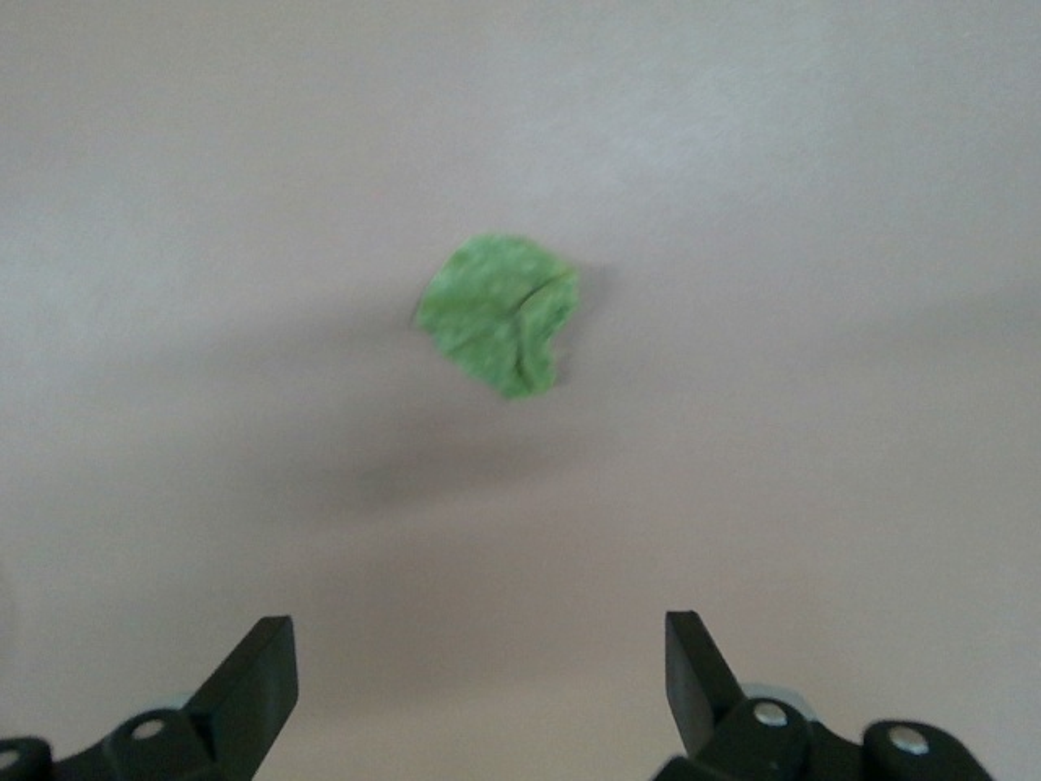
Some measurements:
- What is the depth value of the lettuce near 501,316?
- 40 cm
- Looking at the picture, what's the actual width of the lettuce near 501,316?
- 9 cm
